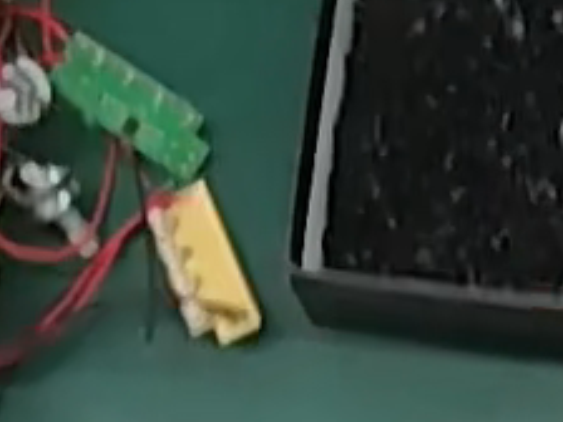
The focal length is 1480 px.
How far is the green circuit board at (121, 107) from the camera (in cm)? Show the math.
Endpoints: (60, 59), (207, 159)
Physical size ≈ 4.8 cm
Size in the image = √((207 − 60)² + (159 − 59)²) = 178 px
Distance = focal length × physical size ÷ size in the image = 1480 × 4.8 ÷ 178 = 39.9 cm
